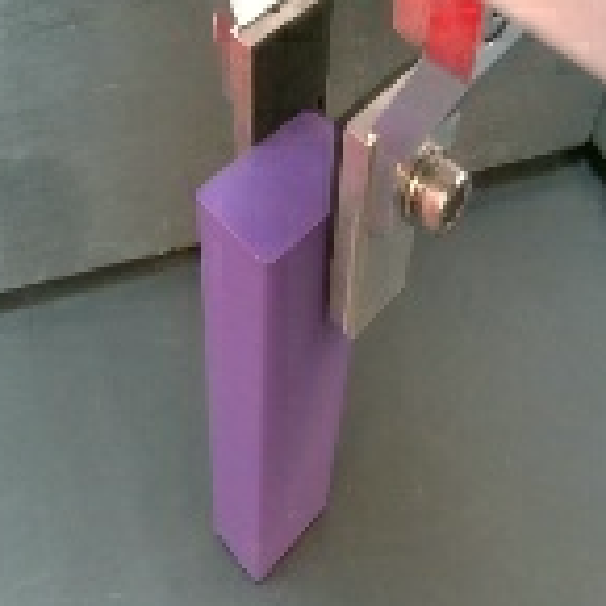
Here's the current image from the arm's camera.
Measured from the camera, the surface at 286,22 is 5 inches away.
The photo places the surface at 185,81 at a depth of 10 inches.
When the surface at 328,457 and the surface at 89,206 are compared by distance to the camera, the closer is the surface at 328,457.
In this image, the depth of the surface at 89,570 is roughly 8 inches.
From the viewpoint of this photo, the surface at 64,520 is 8 inches away.
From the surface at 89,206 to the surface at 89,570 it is 4 inches.
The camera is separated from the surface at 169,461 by 8 inches.
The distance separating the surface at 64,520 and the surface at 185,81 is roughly 5 inches.
